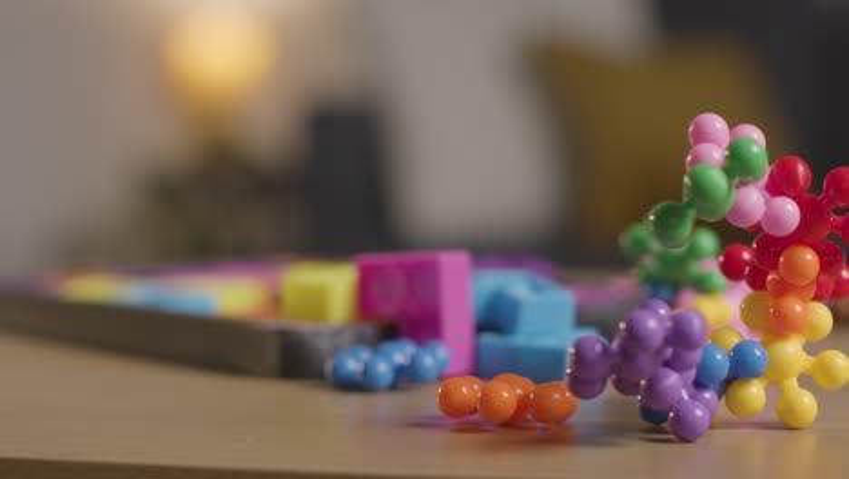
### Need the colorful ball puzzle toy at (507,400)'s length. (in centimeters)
Estimated 4.3cm.

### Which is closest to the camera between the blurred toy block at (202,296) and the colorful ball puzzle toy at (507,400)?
The colorful ball puzzle toy sits closer.

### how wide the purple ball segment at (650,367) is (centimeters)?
4.3cm

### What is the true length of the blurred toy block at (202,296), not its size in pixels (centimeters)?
around 7.0cm

